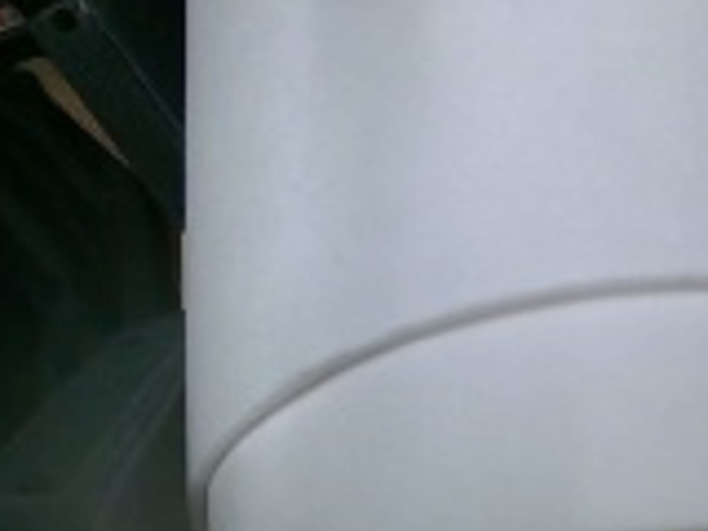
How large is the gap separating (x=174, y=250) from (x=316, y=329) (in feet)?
0.807

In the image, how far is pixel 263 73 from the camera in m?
0.070

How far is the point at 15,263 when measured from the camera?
0.917ft

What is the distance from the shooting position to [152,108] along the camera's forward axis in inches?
4.60

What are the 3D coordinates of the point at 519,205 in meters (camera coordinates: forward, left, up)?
(0.056, -0.010, 0.003)

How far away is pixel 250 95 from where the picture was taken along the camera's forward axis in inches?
2.76

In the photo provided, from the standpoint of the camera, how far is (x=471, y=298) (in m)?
0.054

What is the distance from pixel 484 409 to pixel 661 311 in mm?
11

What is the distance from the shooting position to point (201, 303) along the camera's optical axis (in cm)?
7.0

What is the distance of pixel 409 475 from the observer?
50 millimetres

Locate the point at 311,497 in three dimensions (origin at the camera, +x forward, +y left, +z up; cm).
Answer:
(5.4, 0.2, -1.3)

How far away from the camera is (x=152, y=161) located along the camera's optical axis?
12.3 centimetres

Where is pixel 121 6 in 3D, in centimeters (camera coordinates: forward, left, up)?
(11.3, 2.6, 2.9)

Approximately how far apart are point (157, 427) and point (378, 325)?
0.023 m

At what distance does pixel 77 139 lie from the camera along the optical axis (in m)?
0.324
